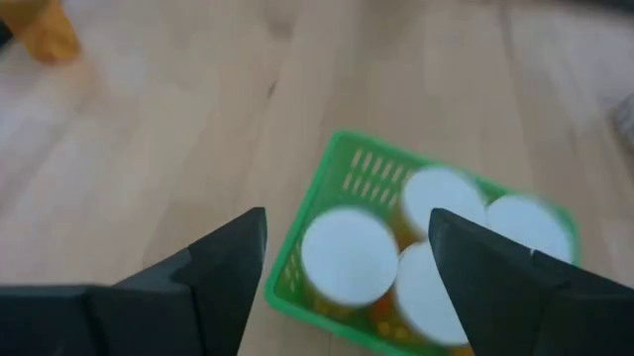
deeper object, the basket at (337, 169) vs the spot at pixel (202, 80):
The spot at pixel (202, 80)
